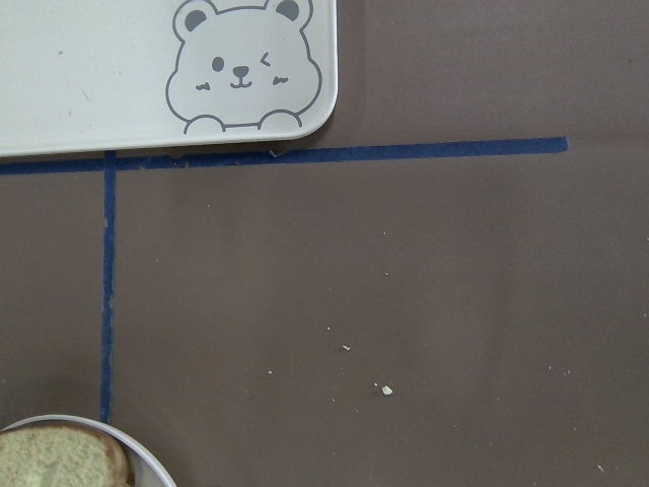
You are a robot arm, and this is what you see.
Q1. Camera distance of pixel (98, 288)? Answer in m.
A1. 0.358 m

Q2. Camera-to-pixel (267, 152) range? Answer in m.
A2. 0.337 m

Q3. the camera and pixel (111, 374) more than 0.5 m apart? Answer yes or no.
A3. No

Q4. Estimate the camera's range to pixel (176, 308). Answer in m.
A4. 0.346 m

